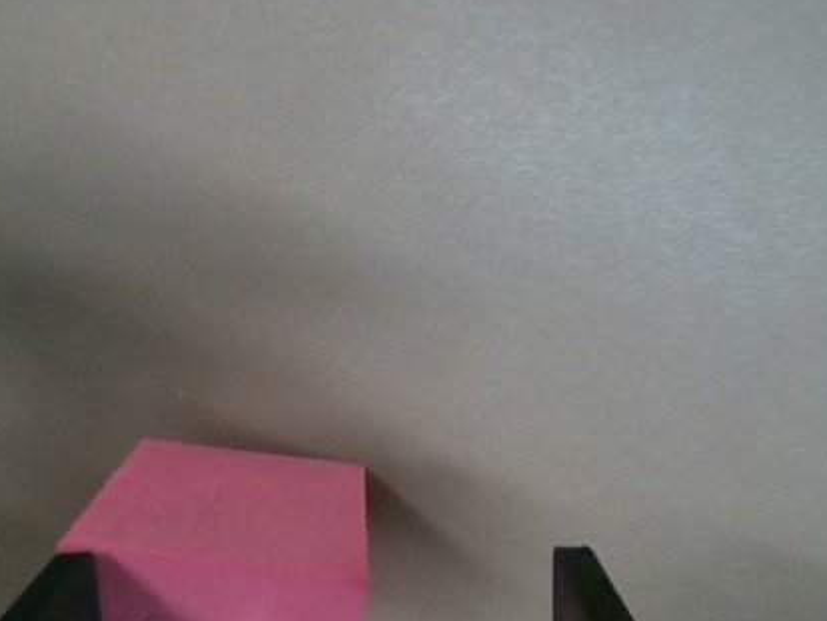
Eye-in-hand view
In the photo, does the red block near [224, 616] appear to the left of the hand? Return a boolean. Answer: True
